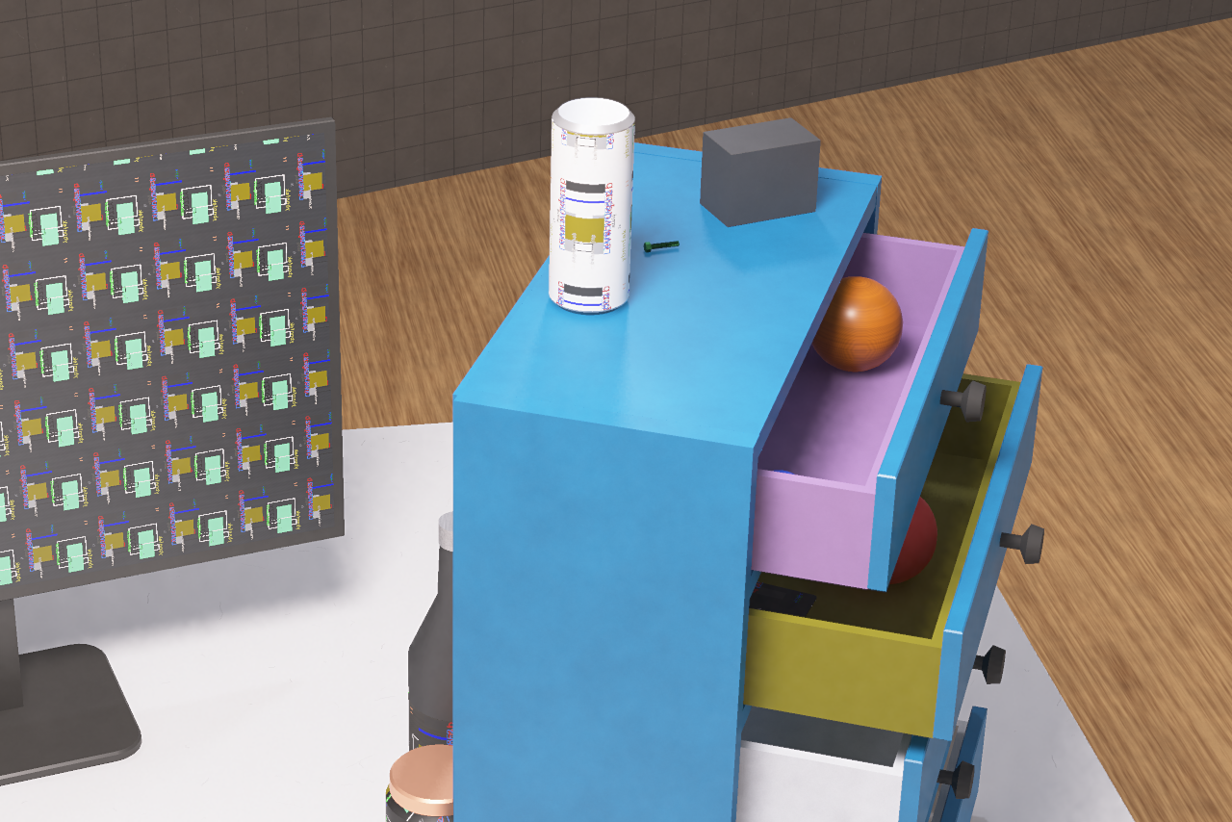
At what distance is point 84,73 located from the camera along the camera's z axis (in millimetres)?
4355

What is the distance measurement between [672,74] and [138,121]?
3.325ft

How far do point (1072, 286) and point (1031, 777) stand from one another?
7.583ft

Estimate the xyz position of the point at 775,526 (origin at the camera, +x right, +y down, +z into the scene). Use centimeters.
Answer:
(9.9, 7.2, 170.6)

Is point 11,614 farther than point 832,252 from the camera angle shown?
Yes

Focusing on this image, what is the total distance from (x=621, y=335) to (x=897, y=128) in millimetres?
3330

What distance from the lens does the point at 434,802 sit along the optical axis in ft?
6.471

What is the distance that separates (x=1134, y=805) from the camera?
3.257 meters

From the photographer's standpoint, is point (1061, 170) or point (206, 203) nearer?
point (206, 203)

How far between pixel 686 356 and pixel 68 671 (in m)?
0.814

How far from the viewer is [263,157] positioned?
213.2 cm

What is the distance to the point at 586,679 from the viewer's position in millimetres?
1764

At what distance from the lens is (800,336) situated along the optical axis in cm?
178.3

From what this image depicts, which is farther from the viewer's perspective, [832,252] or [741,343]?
[832,252]

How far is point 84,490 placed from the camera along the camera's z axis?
2.205m

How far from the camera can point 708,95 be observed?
500.1cm

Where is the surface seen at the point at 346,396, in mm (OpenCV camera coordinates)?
(-399, -22, 4084)
